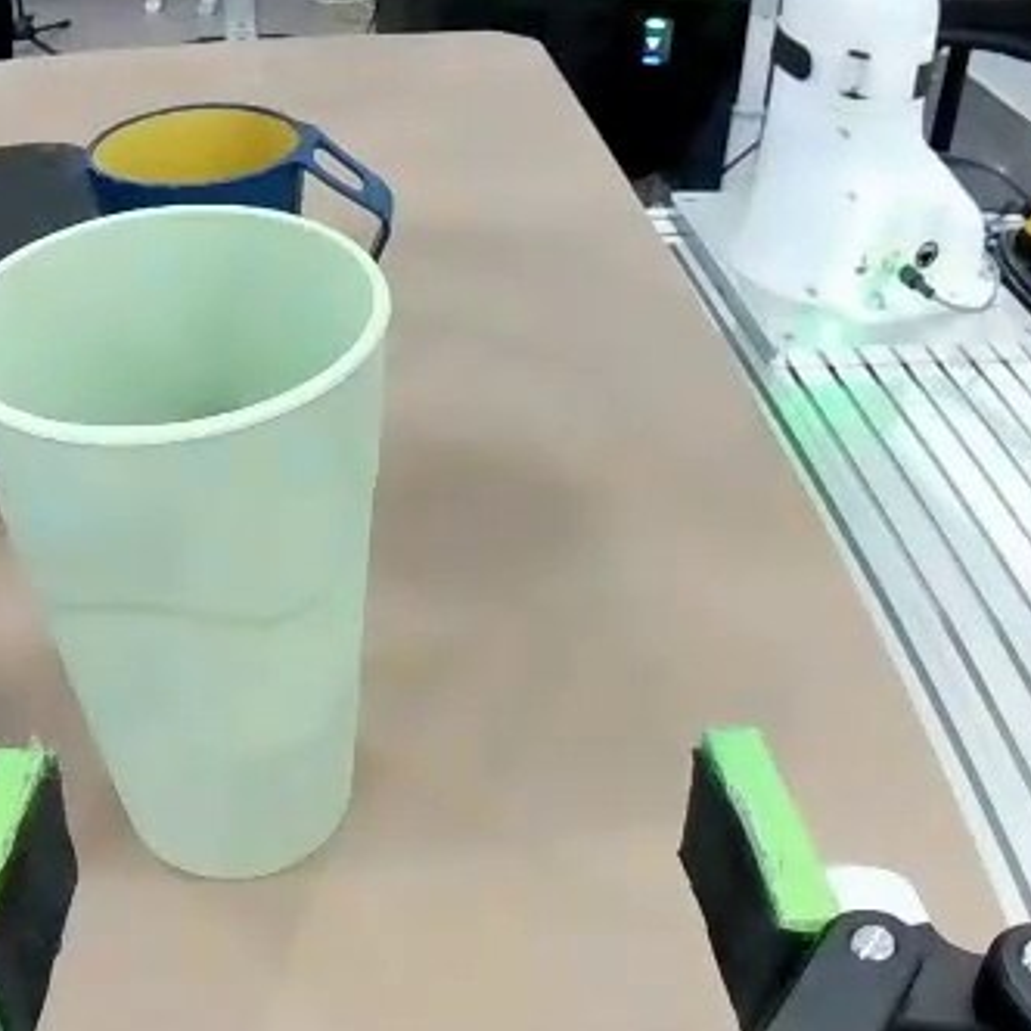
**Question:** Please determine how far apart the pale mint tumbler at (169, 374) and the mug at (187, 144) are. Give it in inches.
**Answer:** 7.3 inches or so.

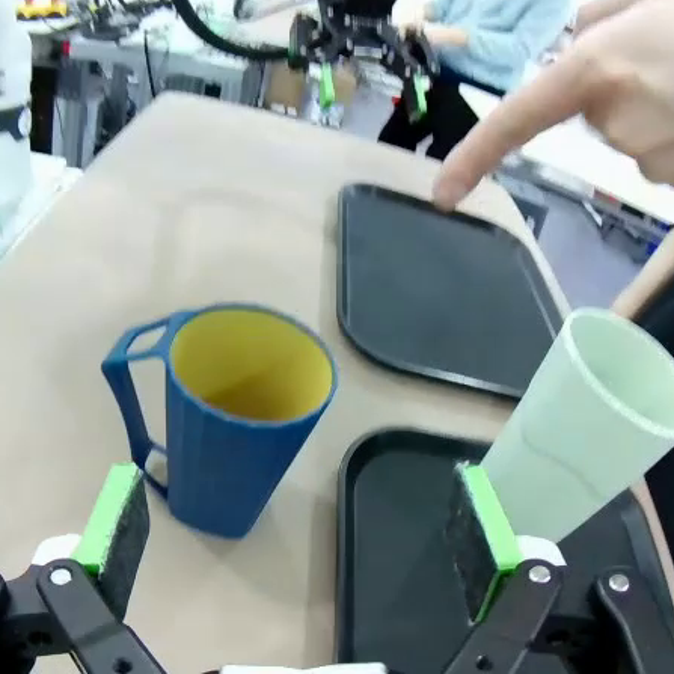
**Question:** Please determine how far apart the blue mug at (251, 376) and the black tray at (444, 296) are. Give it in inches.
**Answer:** 12.5 inches or so.

